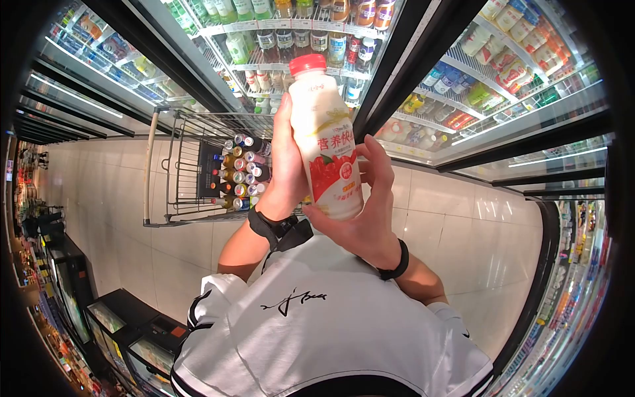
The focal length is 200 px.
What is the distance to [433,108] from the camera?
0.847 m

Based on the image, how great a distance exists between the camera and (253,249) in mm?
330

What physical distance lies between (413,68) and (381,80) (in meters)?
0.111

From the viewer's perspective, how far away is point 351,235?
8.93 inches

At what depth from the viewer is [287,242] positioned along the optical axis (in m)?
0.308

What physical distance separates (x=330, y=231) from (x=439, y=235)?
1.641 meters

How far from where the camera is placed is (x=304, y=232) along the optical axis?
0.291 metres

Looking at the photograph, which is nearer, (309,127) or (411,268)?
(309,127)

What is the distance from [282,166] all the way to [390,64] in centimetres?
37.8

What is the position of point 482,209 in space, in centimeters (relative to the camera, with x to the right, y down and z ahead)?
(326.6, 33.1, 282.8)

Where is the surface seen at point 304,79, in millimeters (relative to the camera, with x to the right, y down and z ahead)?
(-7, -117, 190)

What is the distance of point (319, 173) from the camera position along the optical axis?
0.221 meters

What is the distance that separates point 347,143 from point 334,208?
7.5cm

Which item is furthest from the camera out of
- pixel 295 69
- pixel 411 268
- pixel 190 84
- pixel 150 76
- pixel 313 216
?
pixel 150 76

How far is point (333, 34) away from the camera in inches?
21.38

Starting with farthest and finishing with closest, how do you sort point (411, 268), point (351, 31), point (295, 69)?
point (351, 31) > point (411, 268) > point (295, 69)

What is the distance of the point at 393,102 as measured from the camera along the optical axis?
0.534 metres

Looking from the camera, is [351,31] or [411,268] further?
[351,31]

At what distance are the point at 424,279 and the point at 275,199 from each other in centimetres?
29.9

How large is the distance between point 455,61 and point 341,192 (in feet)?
2.235

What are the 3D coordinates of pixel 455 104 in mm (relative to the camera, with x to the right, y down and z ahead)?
(641, -387, 670)

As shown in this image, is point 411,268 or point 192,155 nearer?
point 411,268

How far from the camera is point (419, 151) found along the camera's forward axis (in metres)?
1.128
